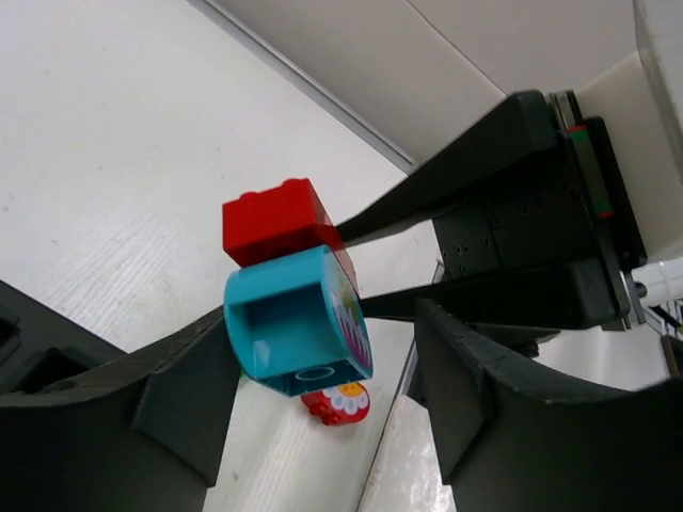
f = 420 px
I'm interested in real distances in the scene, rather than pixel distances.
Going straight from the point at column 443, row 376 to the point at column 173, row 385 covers 6 centimeters.
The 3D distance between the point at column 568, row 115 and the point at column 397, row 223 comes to 7 centimeters.
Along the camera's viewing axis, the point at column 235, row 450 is 35 centimeters out.
